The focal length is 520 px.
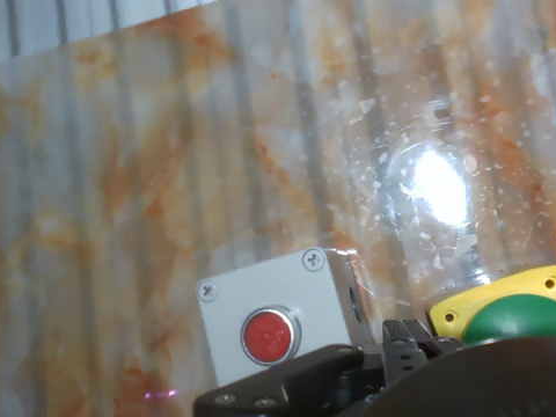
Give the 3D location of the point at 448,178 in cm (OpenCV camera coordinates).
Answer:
(11.1, -1.9, 33.4)

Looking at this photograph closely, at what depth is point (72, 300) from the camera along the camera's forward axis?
0.399 meters

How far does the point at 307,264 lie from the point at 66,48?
0.918 feet

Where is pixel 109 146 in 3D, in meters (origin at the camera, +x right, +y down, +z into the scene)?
(-0.125, -0.046, 0.402)

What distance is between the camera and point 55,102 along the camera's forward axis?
41.8 cm

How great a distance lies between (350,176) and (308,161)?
0.031 meters

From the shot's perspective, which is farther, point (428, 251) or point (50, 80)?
point (50, 80)

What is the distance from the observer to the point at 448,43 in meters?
0.342

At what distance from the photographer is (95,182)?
40.2 cm

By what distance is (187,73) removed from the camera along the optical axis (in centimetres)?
39.1

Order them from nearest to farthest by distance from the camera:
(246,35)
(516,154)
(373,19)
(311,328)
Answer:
(311,328)
(516,154)
(373,19)
(246,35)

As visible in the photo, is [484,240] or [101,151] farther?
[101,151]

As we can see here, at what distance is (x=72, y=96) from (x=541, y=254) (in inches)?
13.91

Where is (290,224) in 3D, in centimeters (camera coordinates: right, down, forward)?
(0.8, 1.1, 36.0)

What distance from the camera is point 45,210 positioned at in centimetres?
41.2

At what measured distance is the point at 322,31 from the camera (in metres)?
0.366

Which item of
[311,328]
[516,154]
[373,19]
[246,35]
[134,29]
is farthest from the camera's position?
[134,29]

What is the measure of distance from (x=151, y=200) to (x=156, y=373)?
122mm

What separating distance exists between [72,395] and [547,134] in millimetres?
373

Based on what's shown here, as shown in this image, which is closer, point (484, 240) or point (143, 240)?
point (484, 240)

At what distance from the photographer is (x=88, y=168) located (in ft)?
1.329

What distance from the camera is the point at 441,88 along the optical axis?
34.0cm

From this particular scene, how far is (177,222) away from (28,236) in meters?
0.121
